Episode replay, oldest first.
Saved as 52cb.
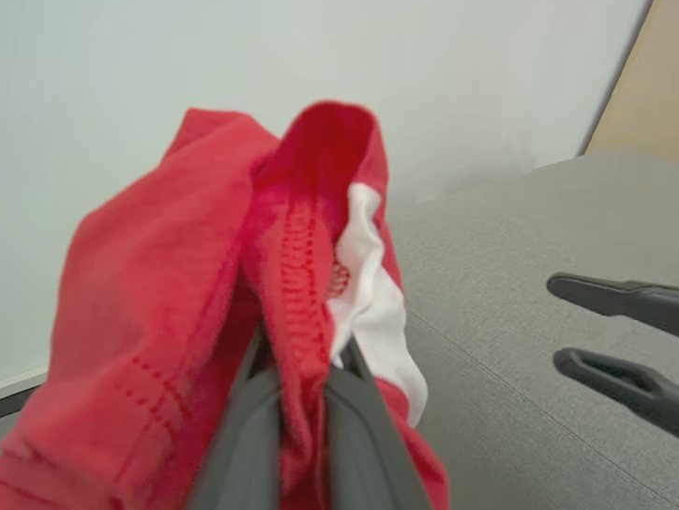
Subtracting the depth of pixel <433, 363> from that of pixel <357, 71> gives 12 in.
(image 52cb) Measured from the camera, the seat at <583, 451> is 17 in away.
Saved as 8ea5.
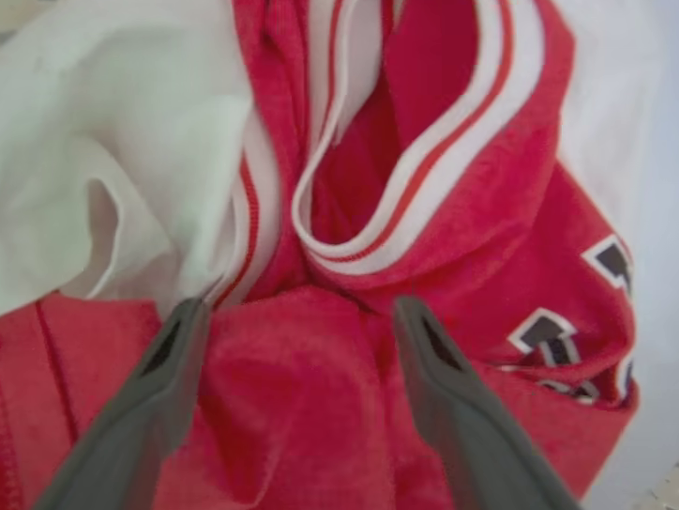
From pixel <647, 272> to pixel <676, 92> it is 2 in.
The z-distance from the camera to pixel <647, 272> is 6 in.
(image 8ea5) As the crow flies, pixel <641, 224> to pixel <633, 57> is 2 in.
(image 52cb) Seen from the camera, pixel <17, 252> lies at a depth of 22 in.
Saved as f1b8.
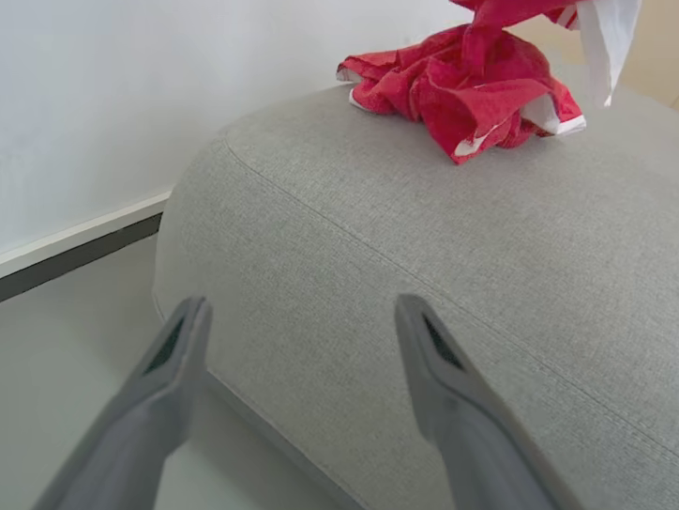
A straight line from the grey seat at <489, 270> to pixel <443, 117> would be 6 in long.
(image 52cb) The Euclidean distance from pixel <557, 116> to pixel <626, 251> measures 37 in.
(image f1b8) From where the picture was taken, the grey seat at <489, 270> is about 14 in away.
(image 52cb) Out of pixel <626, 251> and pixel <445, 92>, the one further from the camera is pixel <445, 92>.
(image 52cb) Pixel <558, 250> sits 25 in from the camera.
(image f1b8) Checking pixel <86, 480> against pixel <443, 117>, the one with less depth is pixel <86, 480>.
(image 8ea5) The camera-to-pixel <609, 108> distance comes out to 5 in.
